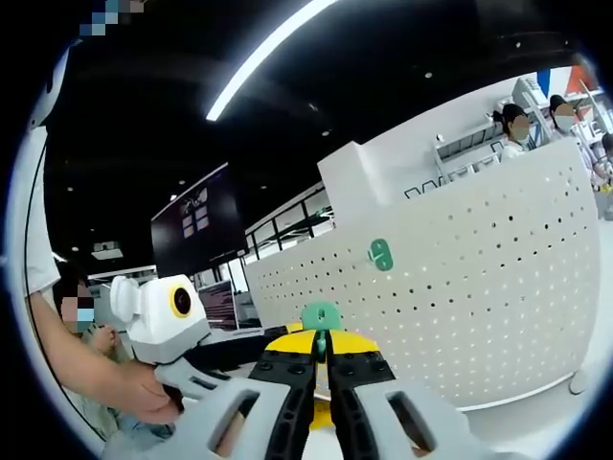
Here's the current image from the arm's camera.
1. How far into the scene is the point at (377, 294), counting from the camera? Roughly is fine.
Looks like 276mm.
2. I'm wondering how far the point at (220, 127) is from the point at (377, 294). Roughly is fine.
About 2482mm.
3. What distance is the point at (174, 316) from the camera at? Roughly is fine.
Roughly 120mm.
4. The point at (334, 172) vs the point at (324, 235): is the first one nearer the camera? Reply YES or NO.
NO
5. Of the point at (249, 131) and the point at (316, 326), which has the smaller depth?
The point at (316, 326), I think.
